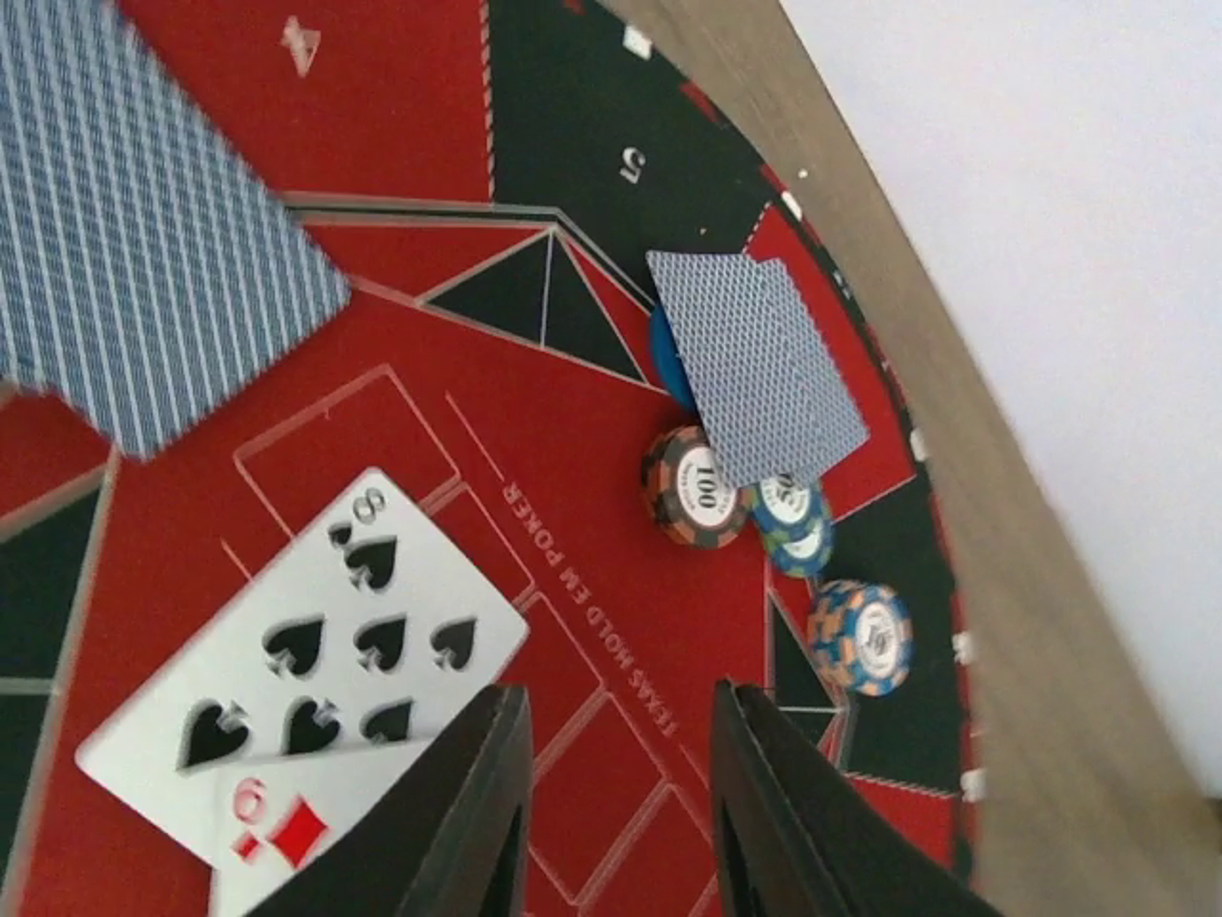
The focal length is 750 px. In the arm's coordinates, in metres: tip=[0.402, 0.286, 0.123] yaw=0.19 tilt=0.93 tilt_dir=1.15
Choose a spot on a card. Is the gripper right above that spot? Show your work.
Card: pixel (367, 635)
Where the gripper would land: (355, 702)
Offset right in the image ≈ 0.002 m
Offset up in the image ≈ 0.016 m
Image right, in the arm's axes = (cos(yaw), sin(yaw)) = (cos(0.19), sin(0.19)) = (0.982, 0.189)
Image up, in the arm's axes = (-sin(yaw), cos(yaw)) = (-0.189, 0.982)
Move = offset right · image right + offset up · image up = 0.002 · (0.982, 0.189) + 0.016 · (-0.189, 0.982) = (-0.001, 0.016) m
New position = tip + move = (0.402, 0.286) + (-0.001, 0.016) = (0.401, 0.302) m
Length of the move = √((-0.001)² + 0.016²) = 0.016 m
Lined up (within 0.02 m)? 0.016 < 0.02, so yes
